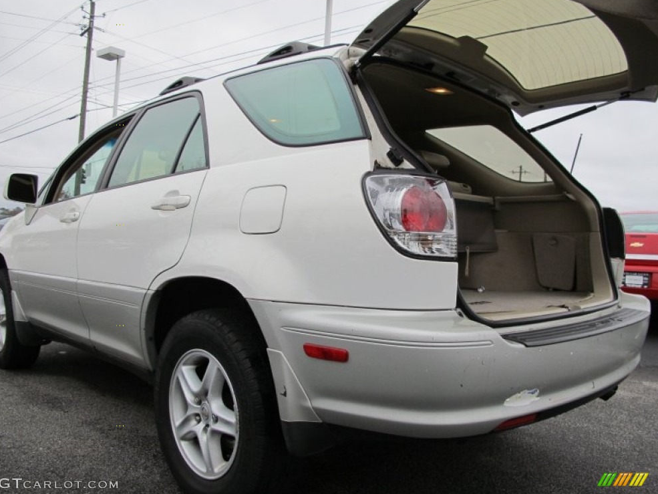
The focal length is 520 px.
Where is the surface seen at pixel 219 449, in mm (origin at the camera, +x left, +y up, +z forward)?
(441, -815, 2088)

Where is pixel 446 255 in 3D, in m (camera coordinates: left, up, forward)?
(-0.38, -0.03, 1.69)

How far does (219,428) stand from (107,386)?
2.05 m

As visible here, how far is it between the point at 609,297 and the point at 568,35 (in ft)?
4.26

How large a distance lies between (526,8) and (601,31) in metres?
0.42

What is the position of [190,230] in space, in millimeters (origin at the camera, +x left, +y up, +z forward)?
(588, 68, 2204)

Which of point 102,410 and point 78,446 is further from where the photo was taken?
point 102,410

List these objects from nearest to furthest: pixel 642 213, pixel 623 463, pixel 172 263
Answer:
pixel 172 263 → pixel 623 463 → pixel 642 213

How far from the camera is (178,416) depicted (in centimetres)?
224

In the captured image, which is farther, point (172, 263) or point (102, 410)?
point (102, 410)

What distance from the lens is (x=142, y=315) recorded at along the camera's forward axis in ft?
8.00

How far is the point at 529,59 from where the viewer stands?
8.89ft

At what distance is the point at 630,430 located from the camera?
10.2 feet

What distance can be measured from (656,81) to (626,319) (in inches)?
48.0

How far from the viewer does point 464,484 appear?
7.84 feet

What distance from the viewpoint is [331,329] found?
5.43 ft

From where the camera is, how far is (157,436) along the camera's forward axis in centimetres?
282

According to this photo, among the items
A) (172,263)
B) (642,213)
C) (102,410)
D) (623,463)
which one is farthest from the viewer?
(642,213)

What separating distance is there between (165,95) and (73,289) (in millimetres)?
1232

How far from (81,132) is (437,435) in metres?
26.6

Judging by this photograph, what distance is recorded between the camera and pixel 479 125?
10.6ft

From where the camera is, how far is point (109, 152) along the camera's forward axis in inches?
127
